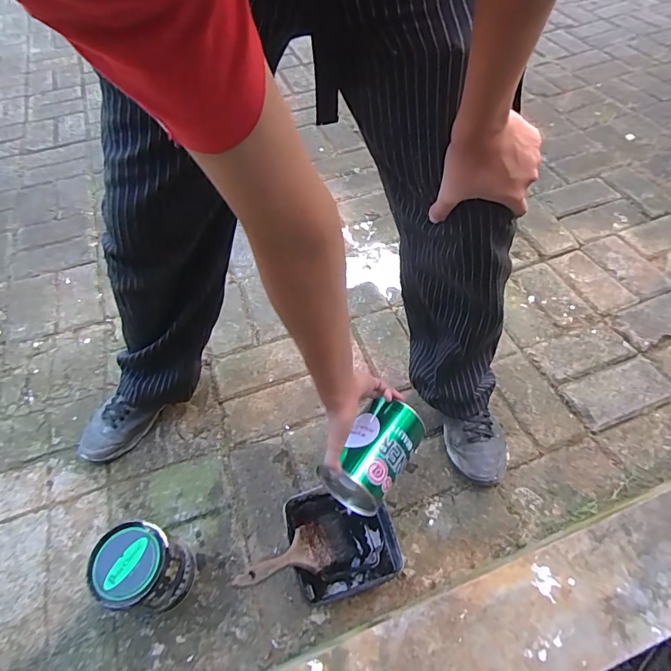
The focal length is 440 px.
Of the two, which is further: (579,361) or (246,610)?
(579,361)

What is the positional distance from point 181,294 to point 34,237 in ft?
2.811

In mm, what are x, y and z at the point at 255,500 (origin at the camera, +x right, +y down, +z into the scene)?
(-140, 289, 767)

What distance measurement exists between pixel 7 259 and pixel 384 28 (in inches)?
46.75

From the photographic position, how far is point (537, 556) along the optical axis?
55.2cm

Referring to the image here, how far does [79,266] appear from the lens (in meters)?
1.159

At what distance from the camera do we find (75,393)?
92.1 centimetres

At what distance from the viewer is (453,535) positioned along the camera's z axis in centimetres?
72.0

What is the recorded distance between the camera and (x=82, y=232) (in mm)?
1238

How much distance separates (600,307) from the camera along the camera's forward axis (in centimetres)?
100.3

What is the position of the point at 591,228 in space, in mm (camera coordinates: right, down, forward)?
(678, -284, 1164)

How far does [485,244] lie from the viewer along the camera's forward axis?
493 mm

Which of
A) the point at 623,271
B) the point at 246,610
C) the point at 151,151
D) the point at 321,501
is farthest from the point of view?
the point at 623,271

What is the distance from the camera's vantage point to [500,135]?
0.414m

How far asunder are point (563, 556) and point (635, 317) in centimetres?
64.7

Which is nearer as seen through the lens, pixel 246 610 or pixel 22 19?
pixel 246 610

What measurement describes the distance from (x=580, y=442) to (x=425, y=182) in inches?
23.70

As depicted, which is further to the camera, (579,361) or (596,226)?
(596,226)

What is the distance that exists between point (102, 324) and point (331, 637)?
0.828 metres

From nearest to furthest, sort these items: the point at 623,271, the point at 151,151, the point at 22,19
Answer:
the point at 151,151 < the point at 623,271 < the point at 22,19

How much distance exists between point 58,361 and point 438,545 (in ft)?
2.865

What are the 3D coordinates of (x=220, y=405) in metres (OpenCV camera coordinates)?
(-0.232, 0.142, 0.885)

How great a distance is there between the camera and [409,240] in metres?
0.606
